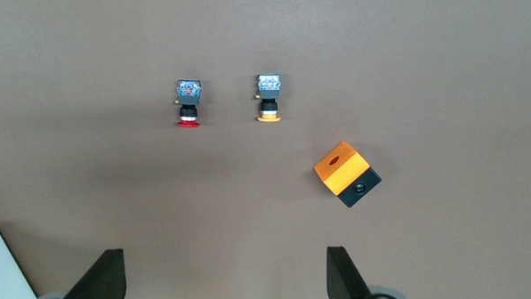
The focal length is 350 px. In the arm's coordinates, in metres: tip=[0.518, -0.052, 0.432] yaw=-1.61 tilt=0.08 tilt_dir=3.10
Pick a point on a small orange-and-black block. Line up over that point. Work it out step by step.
Small orange-and-black block: pixel (344, 171)
Going straight down, the gripper lands at: (239, 112)
Offset right in the image ≈ 0.165 m
Offset up in the image ≈ -0.086 m
Image right, in the arm's axes = (cos(yaw), sin(yaw)) = (cos(-1.61), sin(-1.61)) = (-0.039, -0.999)
Image up, in the arm's axes = (-sin(yaw), cos(yaw)) = (0.999, -0.039)
Move = offset right × image right + offset up × image up = 0.165 × (-0.039, -0.999) + (-0.086) × (0.999, -0.039) = (-0.092, -0.161) m
Goal = tip + move = (0.518, -0.052) + (-0.092, -0.161) = (0.426, -0.213) m
Distance to move = √((-0.092)² + (-0.161)²) = 0.185 m
Lined up before moving (within 0.02 m)? 0.185 ≥ 0.02, so no
